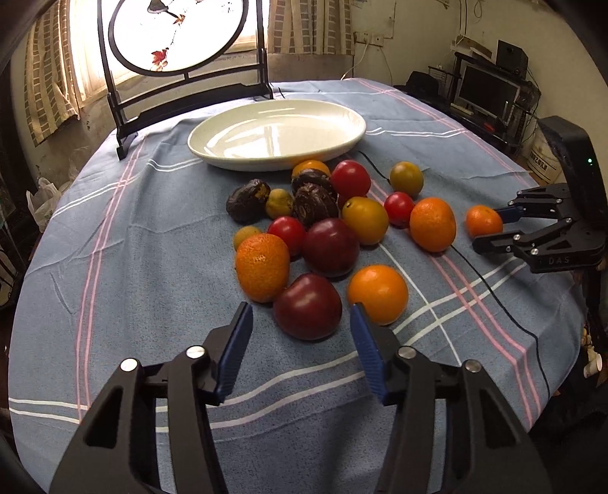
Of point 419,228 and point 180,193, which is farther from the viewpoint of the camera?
point 180,193

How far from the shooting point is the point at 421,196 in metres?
0.235

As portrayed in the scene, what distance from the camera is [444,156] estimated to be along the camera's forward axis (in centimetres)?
31.1

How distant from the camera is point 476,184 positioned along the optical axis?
0.856ft

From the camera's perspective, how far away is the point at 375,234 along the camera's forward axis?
17.1 centimetres

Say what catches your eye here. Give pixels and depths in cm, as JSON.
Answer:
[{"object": "dark red plum", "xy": [307, 306], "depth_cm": 12.0}, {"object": "white oval ceramic plate", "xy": [276, 133], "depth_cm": 32.7}]

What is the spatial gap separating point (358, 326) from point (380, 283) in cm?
3.9

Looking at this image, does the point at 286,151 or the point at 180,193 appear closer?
the point at 180,193

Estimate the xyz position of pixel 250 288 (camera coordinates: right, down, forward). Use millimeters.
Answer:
(-30, 24, 138)

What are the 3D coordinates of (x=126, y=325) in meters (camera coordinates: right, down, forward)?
(-0.132, 0.057, 0.134)

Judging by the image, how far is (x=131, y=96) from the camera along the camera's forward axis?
0.726m

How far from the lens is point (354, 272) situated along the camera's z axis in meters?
0.171

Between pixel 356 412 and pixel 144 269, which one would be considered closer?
pixel 356 412

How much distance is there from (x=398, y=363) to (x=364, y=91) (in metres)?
0.732

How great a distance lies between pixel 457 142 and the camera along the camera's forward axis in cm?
35.6

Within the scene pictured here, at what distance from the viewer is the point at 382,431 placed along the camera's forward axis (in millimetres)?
92

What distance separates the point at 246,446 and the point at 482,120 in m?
1.391

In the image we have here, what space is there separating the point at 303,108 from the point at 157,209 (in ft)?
1.020
